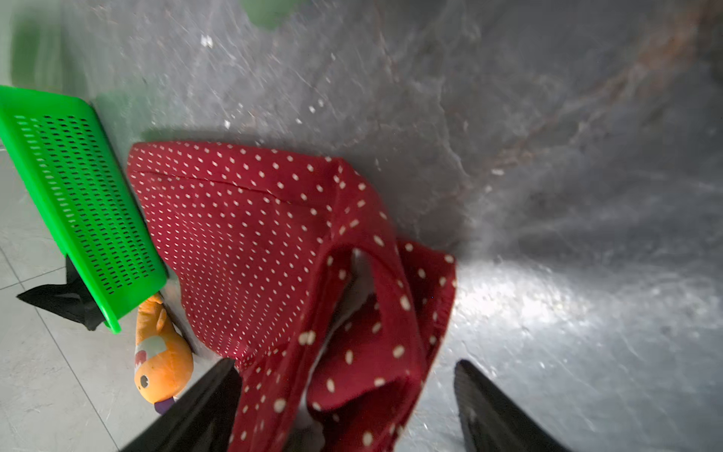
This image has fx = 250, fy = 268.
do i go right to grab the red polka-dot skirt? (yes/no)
no

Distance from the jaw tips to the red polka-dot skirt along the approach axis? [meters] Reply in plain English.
0.115 m along the approach axis.

